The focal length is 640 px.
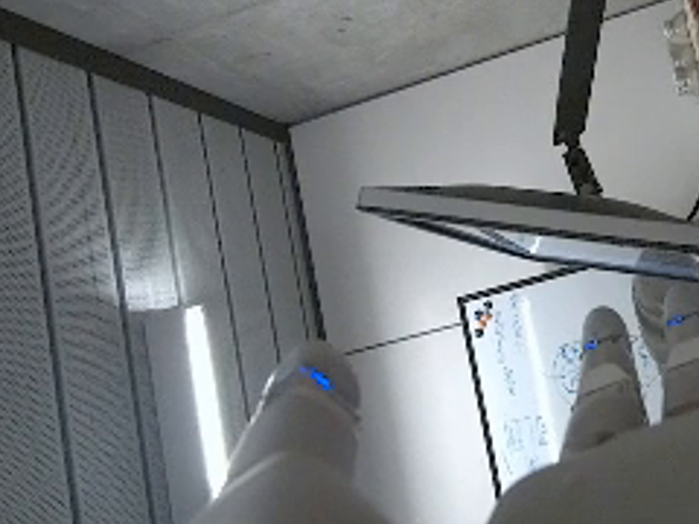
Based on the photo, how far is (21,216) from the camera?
1.792 metres

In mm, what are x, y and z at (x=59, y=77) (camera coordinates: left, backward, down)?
(689, -1978, -439)

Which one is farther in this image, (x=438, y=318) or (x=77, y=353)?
(x=438, y=318)

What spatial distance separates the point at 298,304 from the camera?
260.3 cm

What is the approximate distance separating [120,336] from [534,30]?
1.534 m

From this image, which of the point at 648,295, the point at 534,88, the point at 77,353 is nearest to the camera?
the point at 648,295

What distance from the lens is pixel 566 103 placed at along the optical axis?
86.9 centimetres

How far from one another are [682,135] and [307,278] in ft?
4.967

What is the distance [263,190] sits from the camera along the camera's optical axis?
102.38 inches

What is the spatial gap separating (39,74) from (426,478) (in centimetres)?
164.2

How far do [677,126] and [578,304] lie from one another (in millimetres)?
684

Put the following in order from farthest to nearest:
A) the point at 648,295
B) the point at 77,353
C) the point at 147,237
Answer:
the point at 147,237 > the point at 77,353 > the point at 648,295

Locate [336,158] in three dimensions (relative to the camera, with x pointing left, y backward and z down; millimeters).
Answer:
(27, -2717, -380)

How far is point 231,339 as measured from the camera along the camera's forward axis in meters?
2.268

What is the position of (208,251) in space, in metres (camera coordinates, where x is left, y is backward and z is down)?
(0.401, -2.281, -0.032)

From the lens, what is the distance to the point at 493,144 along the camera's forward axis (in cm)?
239.9

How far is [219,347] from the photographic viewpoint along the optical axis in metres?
2.219

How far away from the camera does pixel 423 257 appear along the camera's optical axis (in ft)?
8.267

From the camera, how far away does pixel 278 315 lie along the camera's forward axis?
2.493m

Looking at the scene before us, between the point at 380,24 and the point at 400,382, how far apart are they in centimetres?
119.9

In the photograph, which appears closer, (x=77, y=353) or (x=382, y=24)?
(x=77, y=353)

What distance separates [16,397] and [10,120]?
1.944 feet

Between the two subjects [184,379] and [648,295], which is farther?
[184,379]
